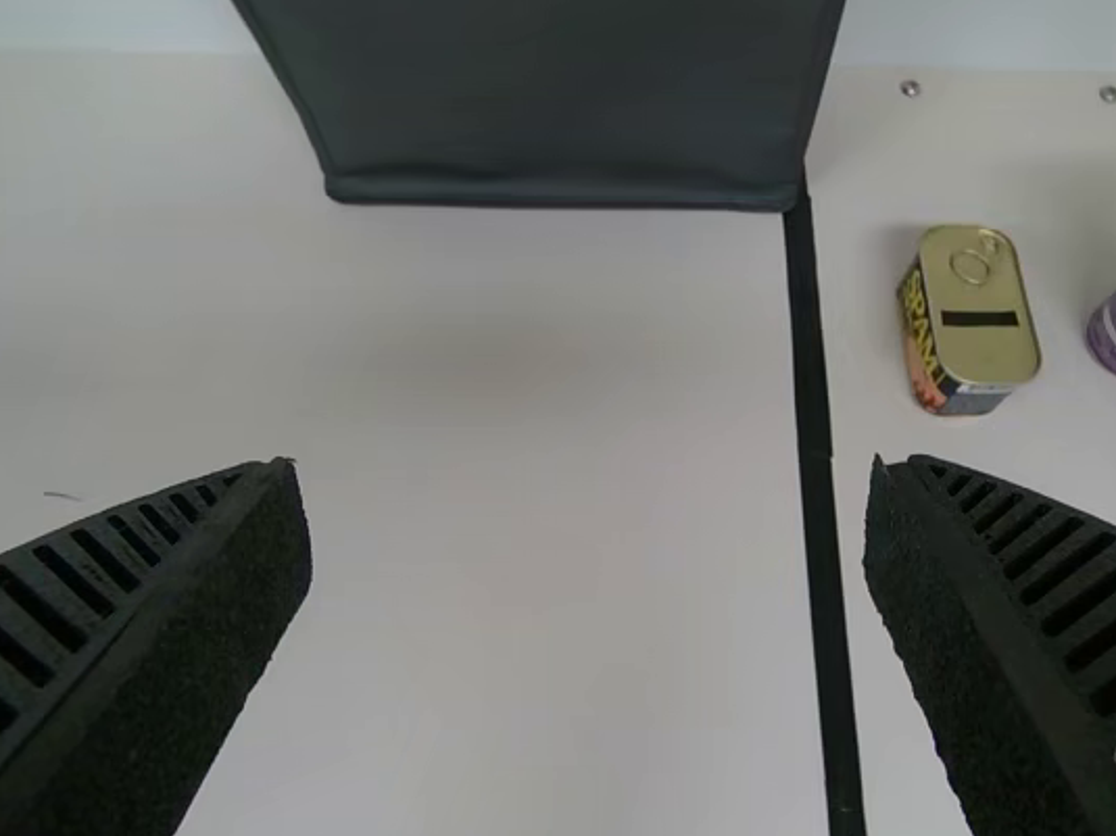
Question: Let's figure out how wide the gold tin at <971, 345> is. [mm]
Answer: The real-world width of the gold tin at <971, 345> is close to 66 millimeters.

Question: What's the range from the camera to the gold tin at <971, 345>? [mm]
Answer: The estimated depth of the gold tin at <971, 345> from the camera is 440 millimeters.

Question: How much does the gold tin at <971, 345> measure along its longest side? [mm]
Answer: The object referred to as the gold tin at <971, 345> is roughly 108 millimeters long.

